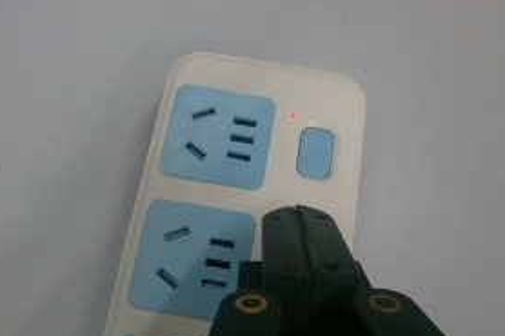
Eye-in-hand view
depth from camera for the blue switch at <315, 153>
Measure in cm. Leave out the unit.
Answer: 13
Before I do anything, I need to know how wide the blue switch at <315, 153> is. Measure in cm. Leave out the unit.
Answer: 1
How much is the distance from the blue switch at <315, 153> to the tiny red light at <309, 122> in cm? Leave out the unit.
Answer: 1
